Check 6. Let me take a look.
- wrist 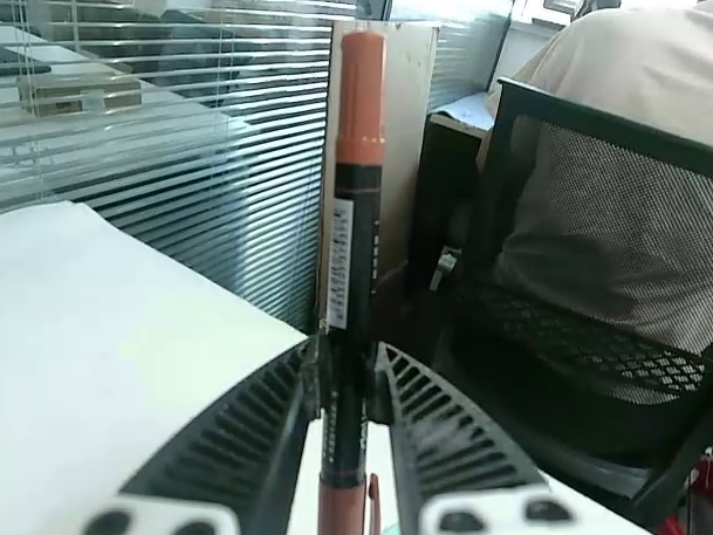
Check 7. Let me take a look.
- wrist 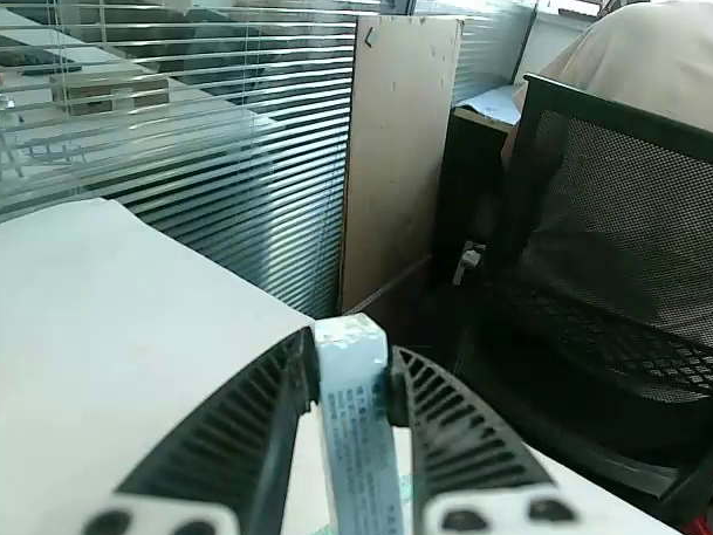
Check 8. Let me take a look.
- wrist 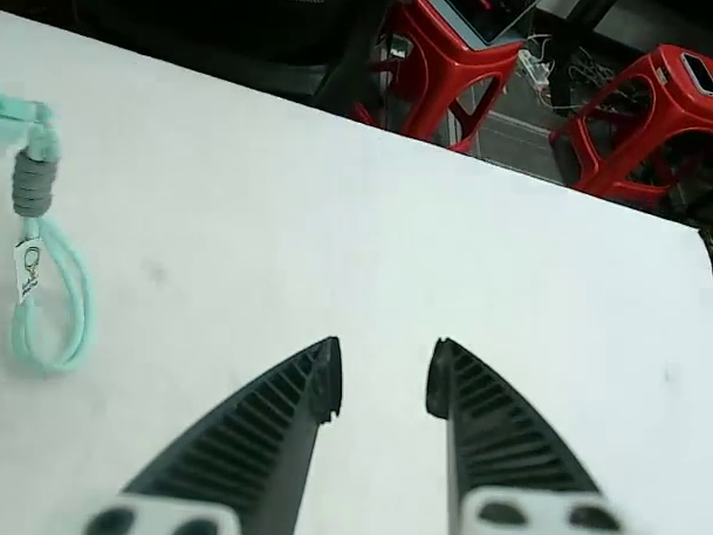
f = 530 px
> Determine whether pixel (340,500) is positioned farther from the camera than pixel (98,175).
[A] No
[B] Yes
A
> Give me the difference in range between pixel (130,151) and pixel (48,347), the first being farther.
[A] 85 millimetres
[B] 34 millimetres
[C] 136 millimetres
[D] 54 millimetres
A
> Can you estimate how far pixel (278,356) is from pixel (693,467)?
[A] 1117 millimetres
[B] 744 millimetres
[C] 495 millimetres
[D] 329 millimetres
D
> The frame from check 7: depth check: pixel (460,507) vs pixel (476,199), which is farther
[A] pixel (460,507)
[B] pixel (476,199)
B
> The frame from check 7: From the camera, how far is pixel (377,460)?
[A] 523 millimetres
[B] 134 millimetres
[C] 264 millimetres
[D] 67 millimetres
B
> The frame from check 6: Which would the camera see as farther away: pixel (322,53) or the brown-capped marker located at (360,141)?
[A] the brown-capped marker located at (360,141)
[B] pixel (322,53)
B
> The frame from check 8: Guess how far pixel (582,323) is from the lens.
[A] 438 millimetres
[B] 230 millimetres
A
